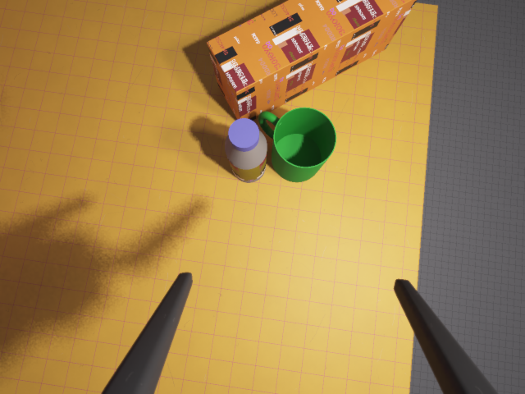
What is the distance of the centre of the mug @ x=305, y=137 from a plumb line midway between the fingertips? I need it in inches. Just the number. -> 5.5
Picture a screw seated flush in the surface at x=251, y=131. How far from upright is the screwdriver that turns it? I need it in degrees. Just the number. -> 0
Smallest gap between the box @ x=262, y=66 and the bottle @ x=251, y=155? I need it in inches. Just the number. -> 1.4
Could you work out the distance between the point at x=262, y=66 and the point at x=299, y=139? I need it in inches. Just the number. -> 5.0
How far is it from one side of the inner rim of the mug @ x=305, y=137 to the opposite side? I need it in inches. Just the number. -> 2.7
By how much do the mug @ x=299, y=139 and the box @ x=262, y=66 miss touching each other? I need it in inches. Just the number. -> 0.6
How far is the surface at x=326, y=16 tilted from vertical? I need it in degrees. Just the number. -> 90
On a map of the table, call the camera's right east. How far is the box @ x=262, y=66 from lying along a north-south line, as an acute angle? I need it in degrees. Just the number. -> 58
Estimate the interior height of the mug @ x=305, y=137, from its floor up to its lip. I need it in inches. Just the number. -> 3.4
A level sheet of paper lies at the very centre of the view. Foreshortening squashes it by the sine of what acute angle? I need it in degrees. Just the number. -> 82
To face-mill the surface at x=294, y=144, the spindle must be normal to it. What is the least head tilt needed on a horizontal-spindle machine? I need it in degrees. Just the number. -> 90
